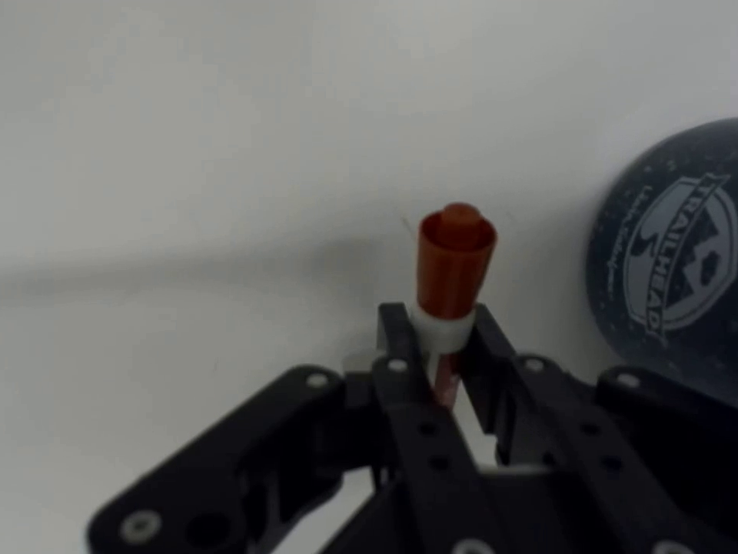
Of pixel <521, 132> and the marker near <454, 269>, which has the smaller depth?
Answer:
Of pixel <521, 132> and the marker near <454, 269>, the camera is closer to the marker near <454, 269>.
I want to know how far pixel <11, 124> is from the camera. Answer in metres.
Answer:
The range from the camera to pixel <11, 124> is 0.173 m.
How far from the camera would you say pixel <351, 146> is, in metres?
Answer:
By my estimate, pixel <351, 146> is 0.186 m from the camera.
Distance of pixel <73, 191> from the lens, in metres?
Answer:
In this image, the depth of pixel <73, 191> is roughly 0.180 m.
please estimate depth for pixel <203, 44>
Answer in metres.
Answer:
The depth of pixel <203, 44> is 0.173 m.
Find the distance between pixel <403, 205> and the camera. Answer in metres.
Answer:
From where the picture was taken, pixel <403, 205> is about 0.193 m away.
